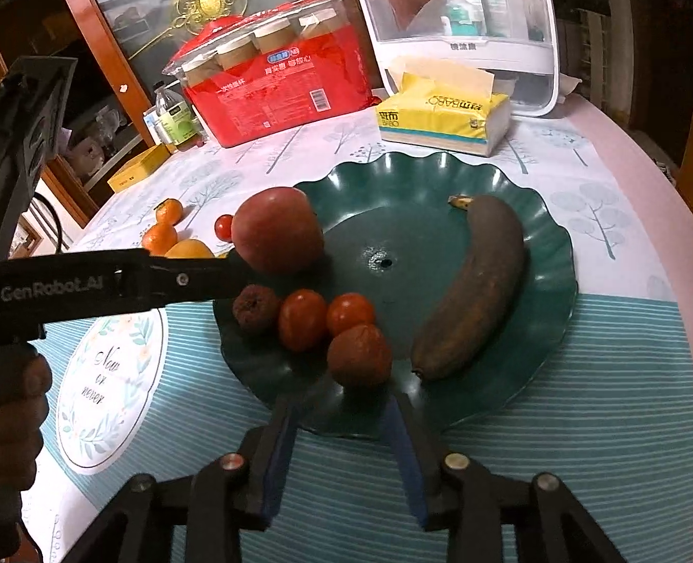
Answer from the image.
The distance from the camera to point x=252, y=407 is 18 cm.
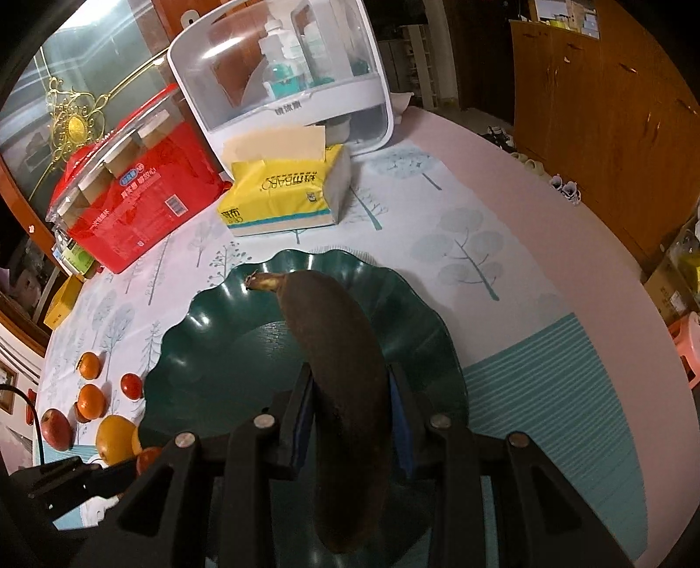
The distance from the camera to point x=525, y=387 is 13 cm.
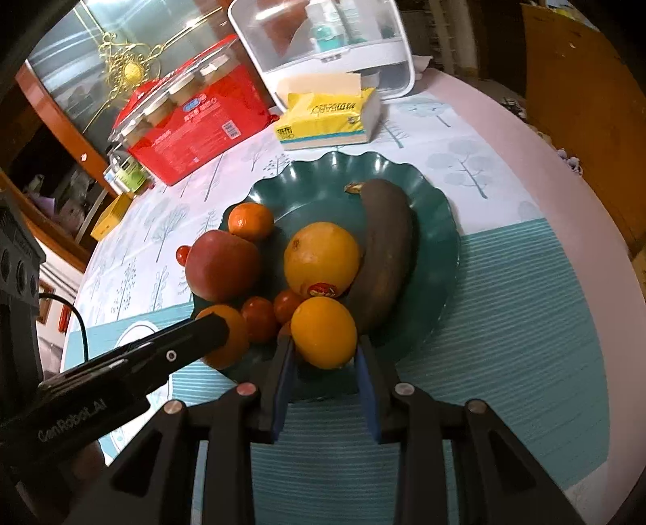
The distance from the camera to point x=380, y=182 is 20 cm.
